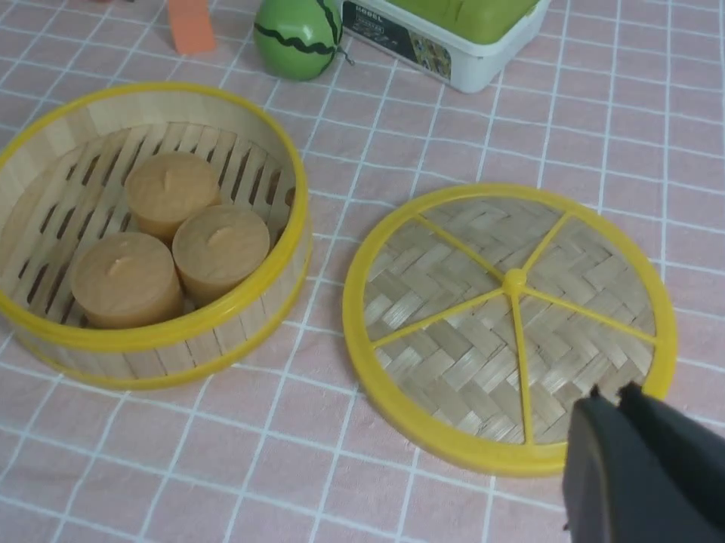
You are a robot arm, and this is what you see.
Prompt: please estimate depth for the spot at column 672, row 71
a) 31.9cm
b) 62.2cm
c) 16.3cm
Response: b) 62.2cm

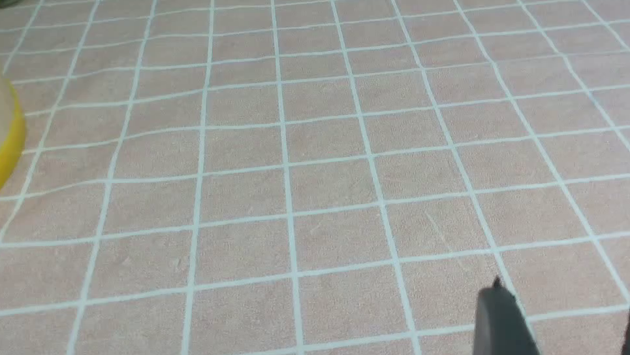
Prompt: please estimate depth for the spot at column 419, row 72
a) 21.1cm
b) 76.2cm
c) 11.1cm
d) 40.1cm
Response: d) 40.1cm

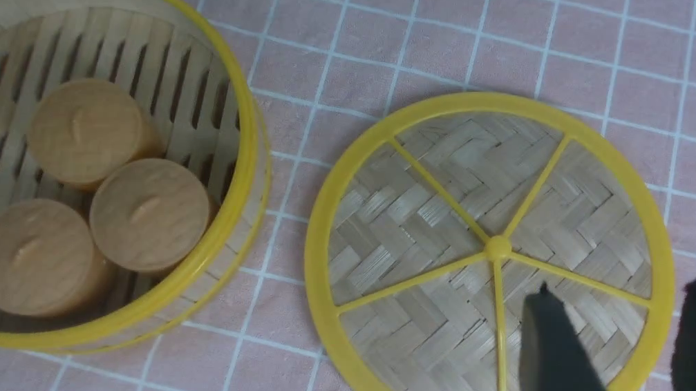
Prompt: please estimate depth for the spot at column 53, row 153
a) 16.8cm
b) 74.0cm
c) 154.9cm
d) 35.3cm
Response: d) 35.3cm

